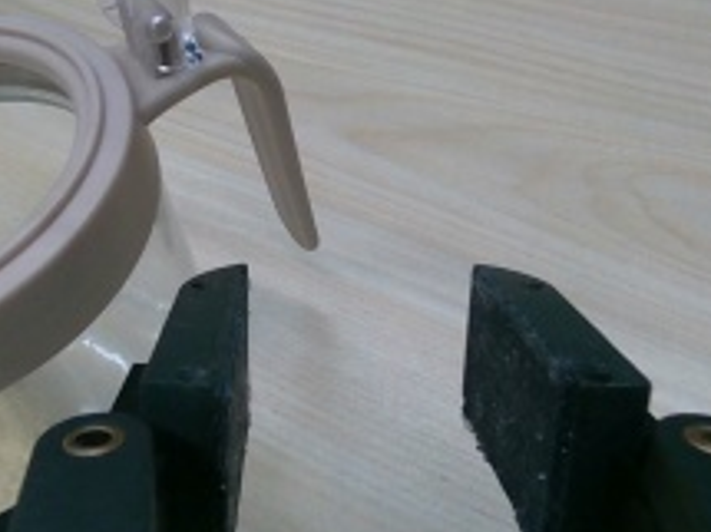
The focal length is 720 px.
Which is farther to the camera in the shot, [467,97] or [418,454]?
[467,97]

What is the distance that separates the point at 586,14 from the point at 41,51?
0.697 feet

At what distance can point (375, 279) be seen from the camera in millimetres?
204

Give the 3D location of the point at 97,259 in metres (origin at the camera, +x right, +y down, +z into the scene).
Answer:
(-0.038, -0.001, 0.102)

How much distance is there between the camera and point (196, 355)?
3.05 inches

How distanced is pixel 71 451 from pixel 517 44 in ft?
0.78

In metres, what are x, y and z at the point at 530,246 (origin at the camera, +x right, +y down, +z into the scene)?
(0.049, -0.006, 0.209)

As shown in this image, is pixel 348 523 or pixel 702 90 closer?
pixel 348 523

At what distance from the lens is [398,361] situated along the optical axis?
18.7 centimetres

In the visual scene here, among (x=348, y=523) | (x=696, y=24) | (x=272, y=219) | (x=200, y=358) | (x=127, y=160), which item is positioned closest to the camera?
(x=200, y=358)

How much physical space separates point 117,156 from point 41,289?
0.077ft

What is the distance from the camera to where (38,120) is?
25.4 cm

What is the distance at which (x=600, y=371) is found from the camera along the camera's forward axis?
7.7cm

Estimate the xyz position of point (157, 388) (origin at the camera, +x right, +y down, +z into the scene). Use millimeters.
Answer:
(-20, 12, 72)

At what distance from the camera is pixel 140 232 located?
111 mm

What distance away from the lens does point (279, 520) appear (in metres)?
0.16

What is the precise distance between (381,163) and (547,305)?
14.5cm

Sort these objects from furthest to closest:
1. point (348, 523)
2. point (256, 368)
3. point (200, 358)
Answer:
point (256, 368) → point (348, 523) → point (200, 358)

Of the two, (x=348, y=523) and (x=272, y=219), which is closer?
(x=348, y=523)

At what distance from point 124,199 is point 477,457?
4.17 inches

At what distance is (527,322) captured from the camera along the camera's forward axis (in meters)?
0.09

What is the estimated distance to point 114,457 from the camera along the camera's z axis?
0.07 metres

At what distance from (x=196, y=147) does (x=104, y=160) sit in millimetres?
139
